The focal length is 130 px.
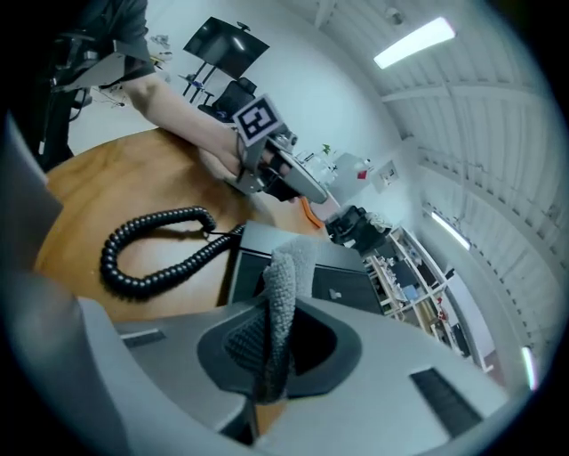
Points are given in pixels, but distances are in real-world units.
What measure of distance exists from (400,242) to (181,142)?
4714mm

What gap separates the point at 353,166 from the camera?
197.6 cm

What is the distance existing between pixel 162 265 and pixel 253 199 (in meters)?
0.211

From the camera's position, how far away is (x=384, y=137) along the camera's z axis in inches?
78.57

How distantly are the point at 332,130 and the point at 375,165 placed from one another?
117.1 cm

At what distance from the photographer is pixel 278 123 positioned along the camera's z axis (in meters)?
0.160

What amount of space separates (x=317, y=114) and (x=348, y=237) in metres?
2.160

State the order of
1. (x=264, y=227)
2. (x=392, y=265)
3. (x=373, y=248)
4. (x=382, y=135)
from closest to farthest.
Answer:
1. (x=264, y=227)
2. (x=373, y=248)
3. (x=382, y=135)
4. (x=392, y=265)

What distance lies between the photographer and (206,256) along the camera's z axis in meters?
0.124

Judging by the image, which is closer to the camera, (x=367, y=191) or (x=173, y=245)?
(x=173, y=245)

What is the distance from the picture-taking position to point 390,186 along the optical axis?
100.06 inches

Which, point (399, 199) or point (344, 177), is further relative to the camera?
point (399, 199)

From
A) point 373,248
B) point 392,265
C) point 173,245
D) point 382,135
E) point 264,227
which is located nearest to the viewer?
point 173,245

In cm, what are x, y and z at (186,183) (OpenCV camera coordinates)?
(-14.3, -6.3, 16.4)

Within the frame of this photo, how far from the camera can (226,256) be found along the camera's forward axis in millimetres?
152

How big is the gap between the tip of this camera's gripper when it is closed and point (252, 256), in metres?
0.052

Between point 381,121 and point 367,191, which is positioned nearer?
point 381,121

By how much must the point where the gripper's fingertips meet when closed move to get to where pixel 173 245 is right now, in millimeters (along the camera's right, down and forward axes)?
(-104, -34, 5)

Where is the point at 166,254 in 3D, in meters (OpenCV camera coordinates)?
(-0.112, 0.026, 0.101)

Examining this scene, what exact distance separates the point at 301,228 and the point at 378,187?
10.177 ft

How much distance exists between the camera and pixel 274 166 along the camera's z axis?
202 mm

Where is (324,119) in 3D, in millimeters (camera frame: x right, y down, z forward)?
(695, -1879, 1940)

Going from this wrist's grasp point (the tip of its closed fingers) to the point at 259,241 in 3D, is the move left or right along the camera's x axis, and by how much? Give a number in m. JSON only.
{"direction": "left", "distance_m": 0.024}

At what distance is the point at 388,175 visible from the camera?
7.678 feet

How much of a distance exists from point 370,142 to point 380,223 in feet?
5.913

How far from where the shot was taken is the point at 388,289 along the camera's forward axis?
6.256 feet

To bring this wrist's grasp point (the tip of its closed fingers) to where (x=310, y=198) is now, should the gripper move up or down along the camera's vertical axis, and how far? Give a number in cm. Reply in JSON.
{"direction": "up", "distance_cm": 10.0}
